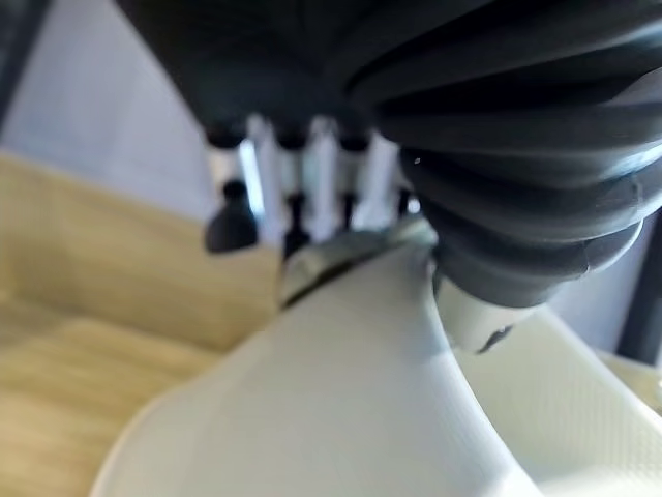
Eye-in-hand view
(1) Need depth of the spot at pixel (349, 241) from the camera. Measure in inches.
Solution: 4.3 in
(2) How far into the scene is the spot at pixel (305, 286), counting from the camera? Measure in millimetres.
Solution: 104 mm
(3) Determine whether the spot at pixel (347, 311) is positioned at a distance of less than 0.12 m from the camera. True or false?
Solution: True
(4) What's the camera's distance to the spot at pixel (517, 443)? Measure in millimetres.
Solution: 112 mm
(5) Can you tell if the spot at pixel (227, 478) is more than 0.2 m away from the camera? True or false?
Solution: False
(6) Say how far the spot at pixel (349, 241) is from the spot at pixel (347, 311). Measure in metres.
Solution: 0.031 m
